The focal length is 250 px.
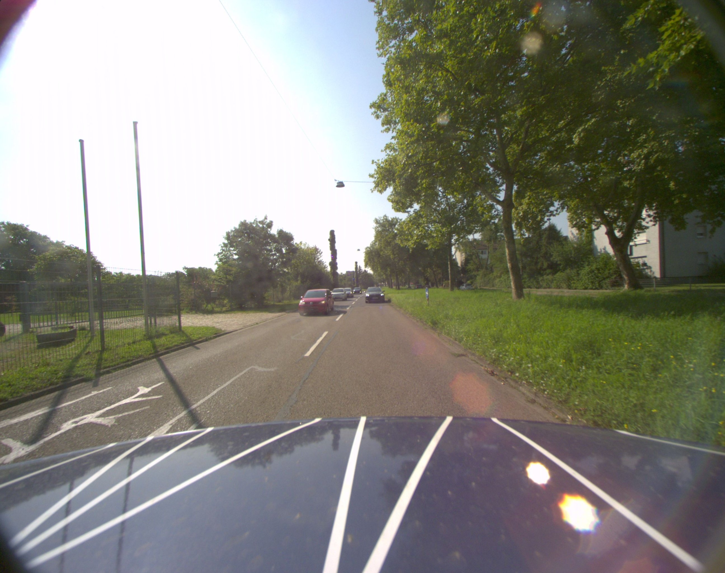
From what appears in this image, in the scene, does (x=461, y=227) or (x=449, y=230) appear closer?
(x=449, y=230)

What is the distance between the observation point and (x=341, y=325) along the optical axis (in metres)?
11.0

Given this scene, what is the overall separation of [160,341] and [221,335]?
5.70 ft

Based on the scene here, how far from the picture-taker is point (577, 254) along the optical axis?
1246 inches

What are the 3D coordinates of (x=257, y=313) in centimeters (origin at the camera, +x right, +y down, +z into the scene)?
(-703, 161, 1683)

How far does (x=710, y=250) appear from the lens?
26.4 meters

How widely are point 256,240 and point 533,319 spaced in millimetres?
24352

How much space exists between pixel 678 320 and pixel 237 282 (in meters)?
22.8

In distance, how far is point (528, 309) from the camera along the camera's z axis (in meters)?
7.60

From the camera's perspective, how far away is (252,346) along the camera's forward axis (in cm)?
751

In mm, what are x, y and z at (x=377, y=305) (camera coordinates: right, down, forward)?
(1116, 1273, 20505)

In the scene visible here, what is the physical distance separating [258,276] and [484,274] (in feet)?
170

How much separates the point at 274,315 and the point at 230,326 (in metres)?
5.18

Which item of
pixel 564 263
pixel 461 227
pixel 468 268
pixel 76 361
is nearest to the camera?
pixel 76 361

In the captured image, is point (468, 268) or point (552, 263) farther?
point (468, 268)

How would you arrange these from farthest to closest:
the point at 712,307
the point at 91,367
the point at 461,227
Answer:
the point at 461,227
the point at 712,307
the point at 91,367

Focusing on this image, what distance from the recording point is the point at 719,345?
3582 mm

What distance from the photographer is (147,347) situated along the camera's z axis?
6966 mm

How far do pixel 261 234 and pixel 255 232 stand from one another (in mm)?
485

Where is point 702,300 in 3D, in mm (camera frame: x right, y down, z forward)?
(9938, 338, 7466)

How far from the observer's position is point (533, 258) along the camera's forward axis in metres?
39.2

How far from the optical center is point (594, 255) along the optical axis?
34528 mm

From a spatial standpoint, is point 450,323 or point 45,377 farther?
point 450,323
